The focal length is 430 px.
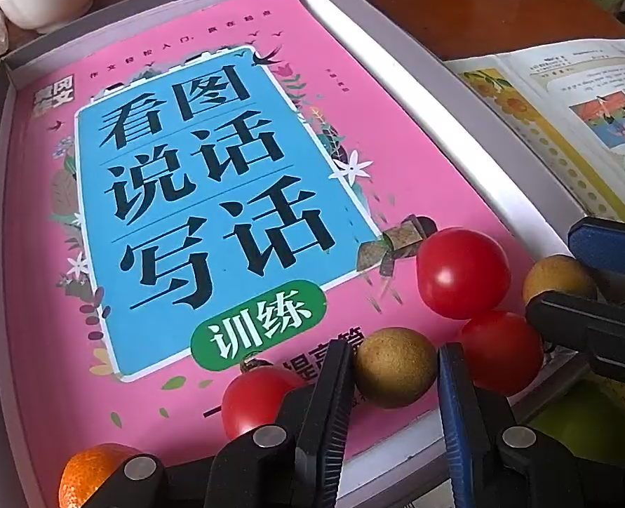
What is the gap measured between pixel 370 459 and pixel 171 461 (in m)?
0.066

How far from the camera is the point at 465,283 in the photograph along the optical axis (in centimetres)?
13.0

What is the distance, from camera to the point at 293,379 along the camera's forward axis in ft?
0.401

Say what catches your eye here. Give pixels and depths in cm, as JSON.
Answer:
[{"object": "pink workbook", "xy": [44, 219], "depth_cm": 18.2}, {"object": "longan", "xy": [393, 366], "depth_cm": 11.3}]

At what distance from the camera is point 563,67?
25.1cm

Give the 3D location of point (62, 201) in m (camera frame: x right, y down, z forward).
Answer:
(-0.124, -0.024, 0.187)

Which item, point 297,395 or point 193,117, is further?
point 193,117

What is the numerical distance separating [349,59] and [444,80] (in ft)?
0.232

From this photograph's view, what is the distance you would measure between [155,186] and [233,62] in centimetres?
9.7

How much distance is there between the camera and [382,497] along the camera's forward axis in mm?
99

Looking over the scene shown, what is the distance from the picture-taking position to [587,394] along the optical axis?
0.106 meters

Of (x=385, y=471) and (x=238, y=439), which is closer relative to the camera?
(x=238, y=439)

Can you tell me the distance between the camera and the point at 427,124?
0.666 ft

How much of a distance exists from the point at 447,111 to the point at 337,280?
9.8 cm

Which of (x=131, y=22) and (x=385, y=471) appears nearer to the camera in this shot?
(x=385, y=471)

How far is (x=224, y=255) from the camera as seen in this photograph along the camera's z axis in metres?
0.168

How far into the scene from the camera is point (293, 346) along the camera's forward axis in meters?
0.148

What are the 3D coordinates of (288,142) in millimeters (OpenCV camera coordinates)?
(-12, -51, 197)
